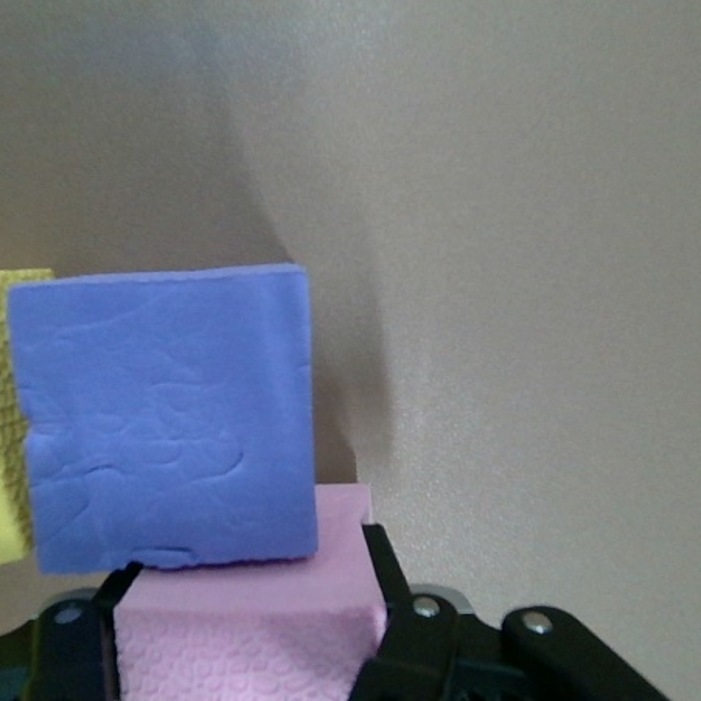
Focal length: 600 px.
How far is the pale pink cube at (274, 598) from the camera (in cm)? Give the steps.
Real size ≈ 5.0 cm
Opposite edges: (113, 613), (378, 589)
Size in the image = √((378 - 113)² + (613 - 589)²) = 266 px
Depth = focal length · real size / size in the image = 600 · 5.0 / 266 = 11.3 cm
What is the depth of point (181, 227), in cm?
17.5
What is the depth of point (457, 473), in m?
0.186
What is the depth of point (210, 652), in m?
0.112
